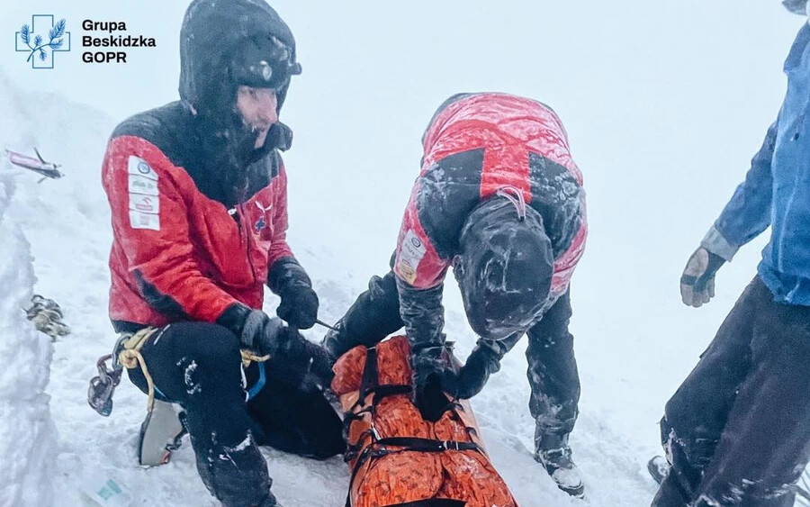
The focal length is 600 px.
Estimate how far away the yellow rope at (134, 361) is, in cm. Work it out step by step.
Edge pixels: (151, 327), (148, 411)
Actual size ≈ 30.3 cm
Size in pixels = √((151 - 148)² + (411 - 327)²) = 84 px
Depth = focal length × actual size / size in pixels = 600 × 30.3 / 84 = 216.4 cm
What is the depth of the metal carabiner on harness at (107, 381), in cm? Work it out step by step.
Edge pixels: (112, 354), (96, 412)
Actual size ≈ 23.4 cm
Size in pixels = √((112 - 96)² + (412 - 354)²) = 60 px
Depth = focal length × actual size / size in pixels = 600 × 23.4 / 60 = 234.0 cm
